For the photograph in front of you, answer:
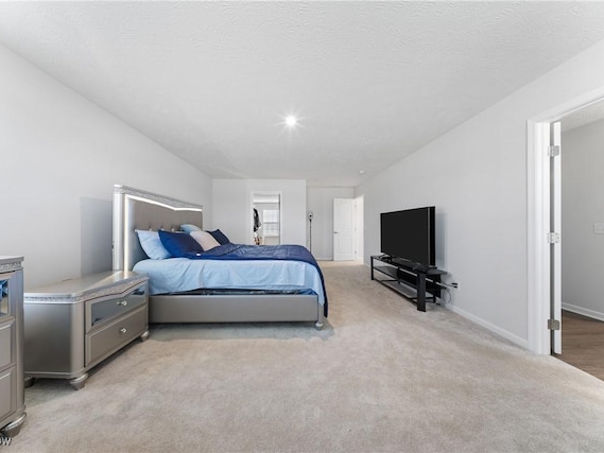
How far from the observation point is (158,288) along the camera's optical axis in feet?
7.63

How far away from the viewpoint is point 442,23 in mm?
1426

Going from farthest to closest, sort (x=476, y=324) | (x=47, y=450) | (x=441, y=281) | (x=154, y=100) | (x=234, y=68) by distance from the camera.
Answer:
(x=441, y=281) → (x=476, y=324) → (x=154, y=100) → (x=234, y=68) → (x=47, y=450)

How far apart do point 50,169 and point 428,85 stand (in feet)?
10.7

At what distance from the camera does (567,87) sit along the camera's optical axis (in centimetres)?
185

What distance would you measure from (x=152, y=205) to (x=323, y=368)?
8.43ft

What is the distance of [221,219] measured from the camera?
6056 millimetres

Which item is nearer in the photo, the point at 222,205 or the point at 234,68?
the point at 234,68

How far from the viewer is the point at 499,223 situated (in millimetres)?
2431

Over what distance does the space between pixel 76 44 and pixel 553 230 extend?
3.86m

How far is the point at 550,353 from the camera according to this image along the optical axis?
208cm

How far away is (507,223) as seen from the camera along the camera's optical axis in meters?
2.34

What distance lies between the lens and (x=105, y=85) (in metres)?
1.97

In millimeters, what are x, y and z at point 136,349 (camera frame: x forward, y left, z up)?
(1983, 1436, -1061)

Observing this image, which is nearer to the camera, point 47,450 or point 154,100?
point 47,450

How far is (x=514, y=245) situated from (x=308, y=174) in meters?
3.98

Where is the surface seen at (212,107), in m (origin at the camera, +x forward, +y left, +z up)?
(2.38, 0.92, 1.21)

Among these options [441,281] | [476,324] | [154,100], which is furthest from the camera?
[441,281]

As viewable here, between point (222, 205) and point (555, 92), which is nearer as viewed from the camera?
point (555, 92)

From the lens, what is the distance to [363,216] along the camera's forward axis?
6838mm

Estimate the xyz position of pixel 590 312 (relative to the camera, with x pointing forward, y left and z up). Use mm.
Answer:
(2932, -3357, -1002)

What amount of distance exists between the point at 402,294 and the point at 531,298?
1.65m

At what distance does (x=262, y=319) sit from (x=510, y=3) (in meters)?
2.85
